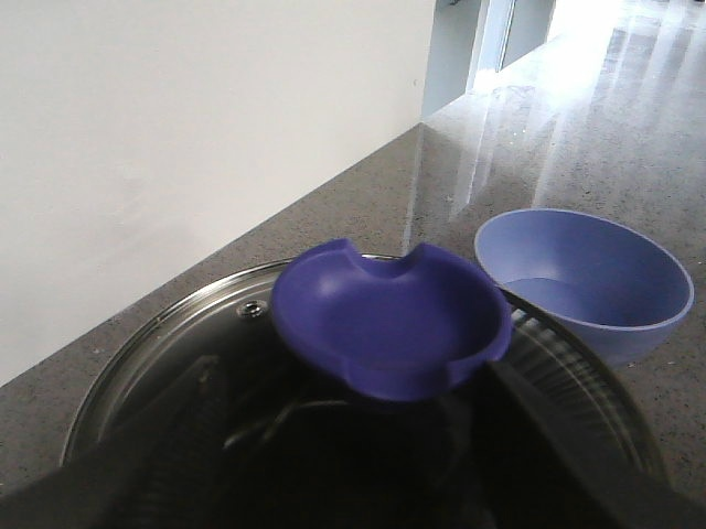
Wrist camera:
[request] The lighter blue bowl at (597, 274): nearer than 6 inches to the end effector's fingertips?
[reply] no
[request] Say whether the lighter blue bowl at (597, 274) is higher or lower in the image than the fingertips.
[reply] higher
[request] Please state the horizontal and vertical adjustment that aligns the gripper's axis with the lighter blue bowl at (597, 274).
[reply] 8.1 inches right / 4.4 inches down
